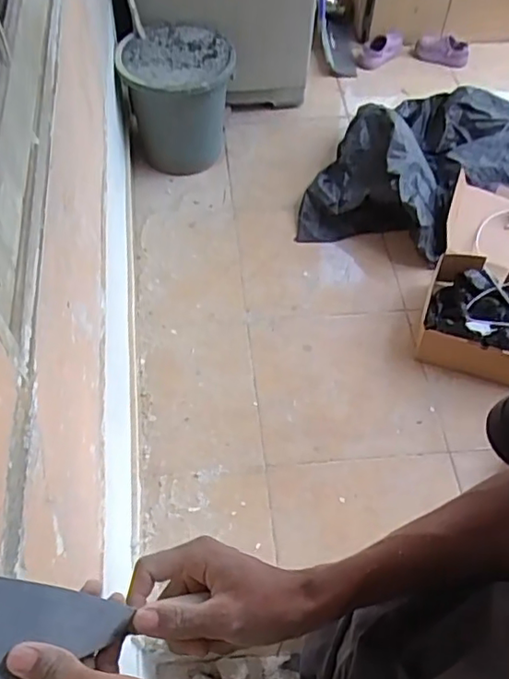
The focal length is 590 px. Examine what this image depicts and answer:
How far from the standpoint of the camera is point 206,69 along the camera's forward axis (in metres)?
1.69

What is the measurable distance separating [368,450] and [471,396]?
29.4cm

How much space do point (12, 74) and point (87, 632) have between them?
58.3 cm

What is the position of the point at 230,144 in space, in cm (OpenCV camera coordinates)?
(-7.4, -58.9, 192.0)

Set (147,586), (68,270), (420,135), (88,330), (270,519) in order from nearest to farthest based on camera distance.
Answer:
(147,586), (68,270), (88,330), (270,519), (420,135)

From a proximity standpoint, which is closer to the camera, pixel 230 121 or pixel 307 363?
pixel 307 363

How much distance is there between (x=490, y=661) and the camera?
28.7cm

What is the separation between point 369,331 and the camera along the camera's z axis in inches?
56.88

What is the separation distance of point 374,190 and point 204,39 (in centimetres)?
63.1

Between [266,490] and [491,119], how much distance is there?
132.6 cm

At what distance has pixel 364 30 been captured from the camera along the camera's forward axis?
7.789ft

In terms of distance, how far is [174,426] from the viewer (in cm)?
129.8

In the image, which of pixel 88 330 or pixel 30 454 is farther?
pixel 88 330

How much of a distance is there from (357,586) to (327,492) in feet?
2.71

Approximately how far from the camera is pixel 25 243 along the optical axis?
624 millimetres

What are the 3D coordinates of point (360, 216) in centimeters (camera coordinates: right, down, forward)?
(28.5, -32.5, 167.3)

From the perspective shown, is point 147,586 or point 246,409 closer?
point 147,586

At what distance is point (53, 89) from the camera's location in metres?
0.83

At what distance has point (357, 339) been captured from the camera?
4.700ft

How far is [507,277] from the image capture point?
4.925ft

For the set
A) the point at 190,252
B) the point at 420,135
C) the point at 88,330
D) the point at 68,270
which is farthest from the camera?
the point at 420,135

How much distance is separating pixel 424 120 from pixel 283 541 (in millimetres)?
1333

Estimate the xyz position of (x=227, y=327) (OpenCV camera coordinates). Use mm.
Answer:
(-68, -24, 1486)
